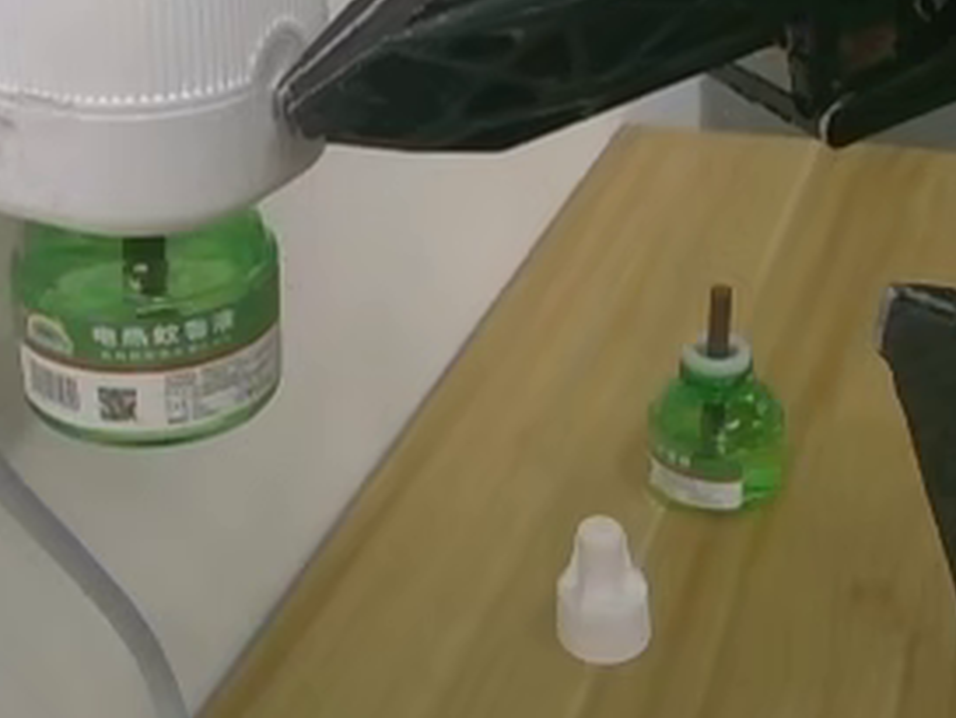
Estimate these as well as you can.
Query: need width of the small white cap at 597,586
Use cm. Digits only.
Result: 2.5
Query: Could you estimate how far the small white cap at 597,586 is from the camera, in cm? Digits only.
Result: 39.9
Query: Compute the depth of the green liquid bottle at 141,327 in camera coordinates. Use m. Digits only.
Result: 0.207
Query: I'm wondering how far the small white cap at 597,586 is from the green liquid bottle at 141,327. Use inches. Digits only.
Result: 9.4
